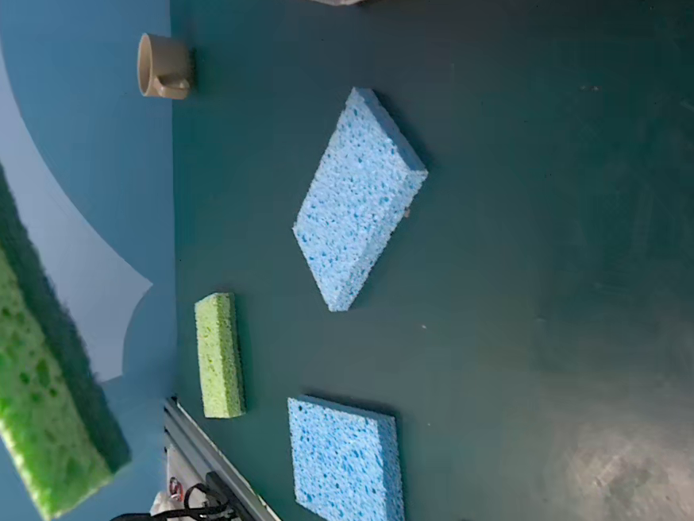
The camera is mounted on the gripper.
Between the blue sponge near (368, 175) and the green sponge near (14, 333), the tinier object in reality is the green sponge.
For the green sponge near (14, 333) to get to the blue sponge near (368, 175), it must be dragged across the image to the right.
the blue sponge near (368, 175) is the destination; in depth from the camera, the green sponge near (14, 333) goes farther
